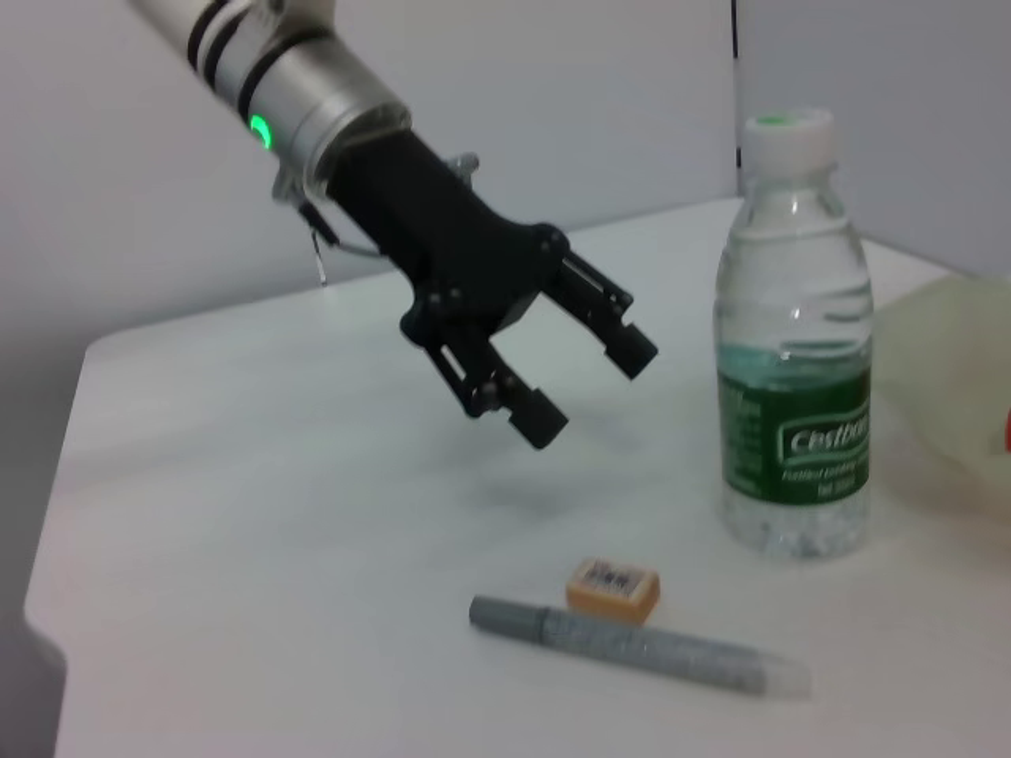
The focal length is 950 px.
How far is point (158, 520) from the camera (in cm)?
51.2
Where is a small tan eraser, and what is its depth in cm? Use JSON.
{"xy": [623, 592], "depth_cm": 38.1}
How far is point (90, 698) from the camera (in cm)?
38.9
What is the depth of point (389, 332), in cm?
72.1
